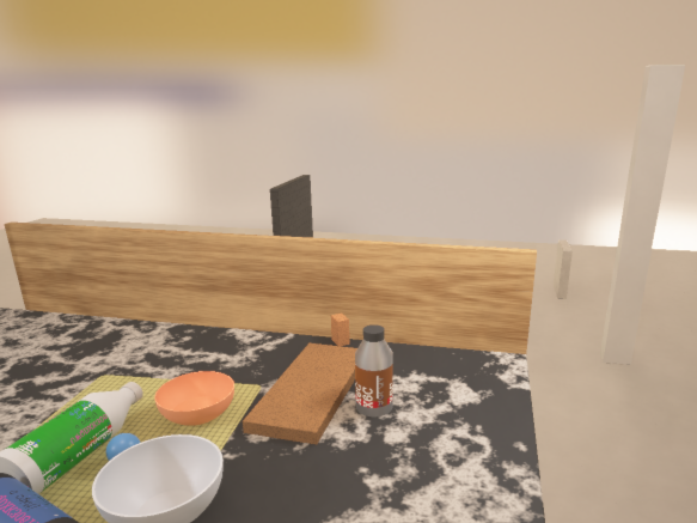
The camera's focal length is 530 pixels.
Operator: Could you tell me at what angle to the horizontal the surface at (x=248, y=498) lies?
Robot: 0°
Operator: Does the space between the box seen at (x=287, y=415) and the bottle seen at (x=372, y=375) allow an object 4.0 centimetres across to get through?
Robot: no
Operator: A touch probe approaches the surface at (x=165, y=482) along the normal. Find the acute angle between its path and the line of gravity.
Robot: 43°
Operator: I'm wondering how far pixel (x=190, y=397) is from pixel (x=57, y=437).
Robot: 19.5 centimetres
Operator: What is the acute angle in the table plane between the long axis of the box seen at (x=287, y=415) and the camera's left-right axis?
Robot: 72°
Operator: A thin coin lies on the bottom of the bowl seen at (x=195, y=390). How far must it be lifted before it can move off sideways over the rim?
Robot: 3.3 centimetres
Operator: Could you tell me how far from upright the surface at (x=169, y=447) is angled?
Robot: 13°
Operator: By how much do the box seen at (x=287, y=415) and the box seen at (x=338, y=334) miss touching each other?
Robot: 3.4 centimetres
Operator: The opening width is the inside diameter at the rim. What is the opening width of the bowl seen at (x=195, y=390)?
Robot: 10.5 centimetres
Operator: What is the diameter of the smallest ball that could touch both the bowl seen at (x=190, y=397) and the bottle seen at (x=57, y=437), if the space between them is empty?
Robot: 2.5 centimetres
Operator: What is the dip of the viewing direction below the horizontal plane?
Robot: 17°
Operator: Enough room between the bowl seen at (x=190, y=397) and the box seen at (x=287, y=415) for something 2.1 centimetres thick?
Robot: yes
